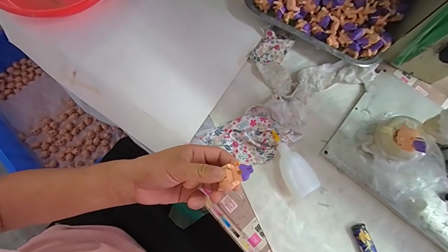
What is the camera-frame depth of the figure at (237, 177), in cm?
27.5
